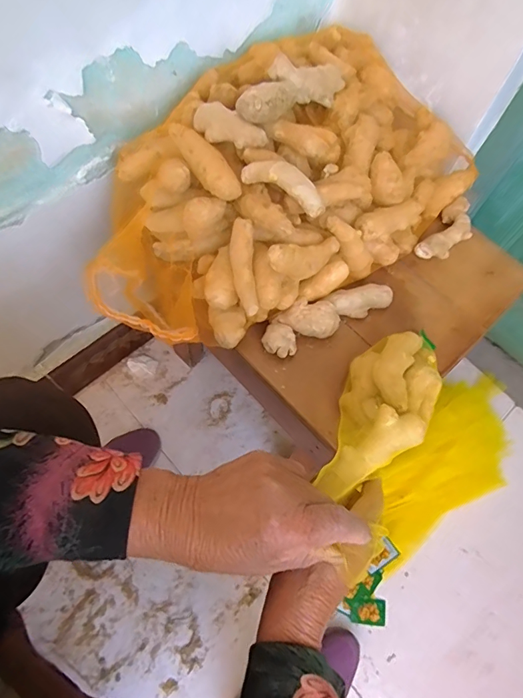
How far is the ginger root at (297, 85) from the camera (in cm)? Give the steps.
Edges: (235, 108), (343, 78)
Physical size ≈ 11.9 cm
Size in pixels = √((343 - 235)² + (108 - 78)²) = 112 px
Focal length ≈ 440 px
Depth = focal length × physical size / size in pixels = 440 × 11.9 / 112 = 46.8 cm
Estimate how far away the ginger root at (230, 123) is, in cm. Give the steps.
Edges: (197, 107), (264, 146)
Physical size ≈ 7.9 cm
Size in pixels = √((264 - 197)² + (146 - 107)²) = 78 px
Depth = focal length × physical size / size in pixels = 440 × 7.9 / 78 = 44.6 cm
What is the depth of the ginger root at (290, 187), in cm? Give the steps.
Edges: (243, 167), (324, 209)
Physical size ≈ 9.2 cm
Size in pixels = √((324 - 243)² + (209 - 167)²) = 91 px
Depth = focal length × physical size / size in pixels = 440 × 9.2 / 91 = 44.5 cm
